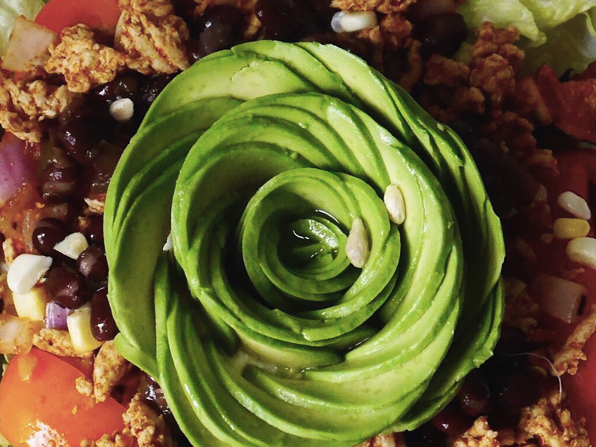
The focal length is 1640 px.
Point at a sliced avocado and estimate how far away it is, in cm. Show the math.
Pixel: (288, 256)
Opposite edges: (235, 47), (356, 441)
Size in pixels = √((356 - 235)² + (441 - 47)²) = 412 px
Physical size ≈ 9.6 cm
Distance = focal length × physical size / size in pixels = 1640 × 9.6 / 412 = 38.2 cm
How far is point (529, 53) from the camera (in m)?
0.44
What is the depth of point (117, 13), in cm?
43.3
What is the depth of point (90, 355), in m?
0.41
